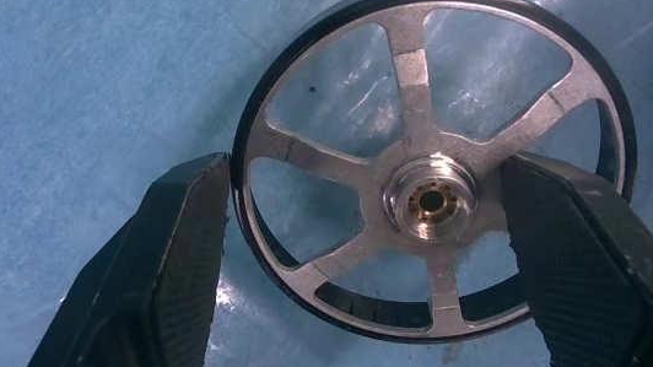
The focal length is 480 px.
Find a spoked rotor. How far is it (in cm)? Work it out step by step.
Location: (428, 176)
Opposite edges: (301, 304), (550, 14)
Size in the image = sqrt((550 - 301)^2 + (304 - 14)^2) = 382 px
True size: about 8.0 cm
Distance = focal length * true size / size in the image = 480 * 8.0 / 382 = 10.1 cm
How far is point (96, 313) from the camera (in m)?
0.060
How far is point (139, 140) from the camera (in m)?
0.129
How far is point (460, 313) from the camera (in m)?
0.105
